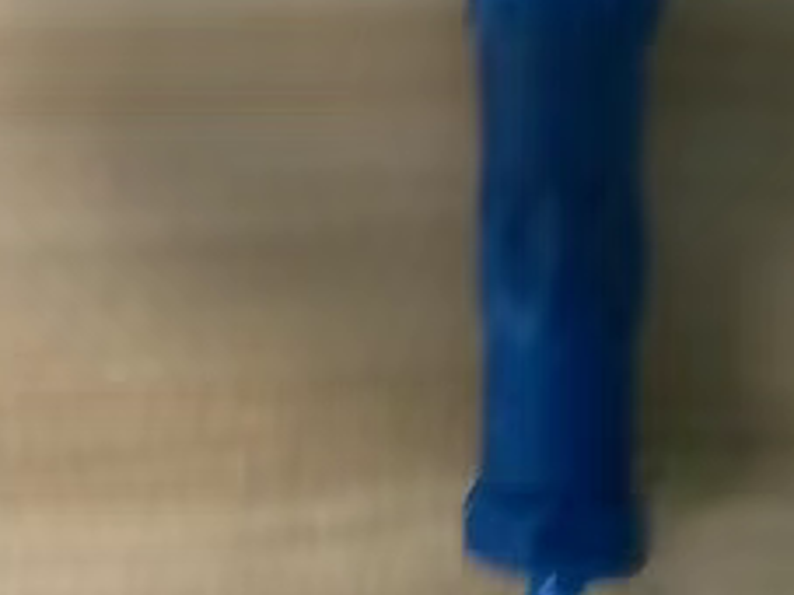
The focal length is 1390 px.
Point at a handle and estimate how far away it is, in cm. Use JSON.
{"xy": [561, 173], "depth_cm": 13.6}
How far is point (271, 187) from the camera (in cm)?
15.3
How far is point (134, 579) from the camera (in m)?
0.144
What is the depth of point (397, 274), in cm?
14.9
